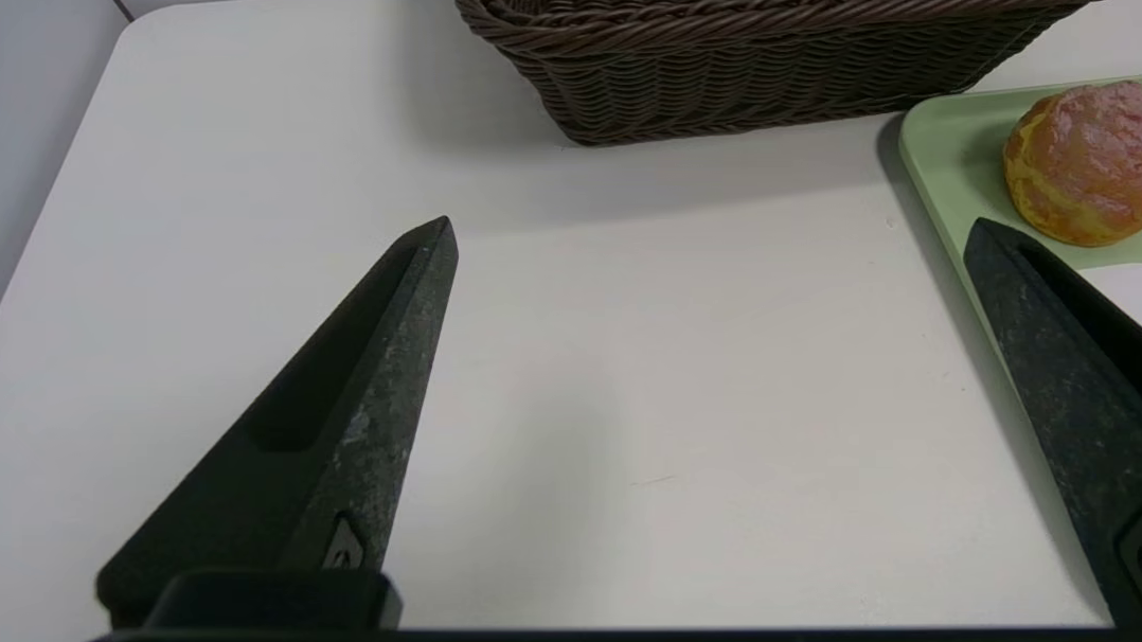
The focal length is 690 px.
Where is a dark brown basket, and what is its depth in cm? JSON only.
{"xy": [747, 14], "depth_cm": 25.8}
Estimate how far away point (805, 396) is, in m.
0.277
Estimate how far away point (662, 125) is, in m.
0.342
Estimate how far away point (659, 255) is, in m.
0.316
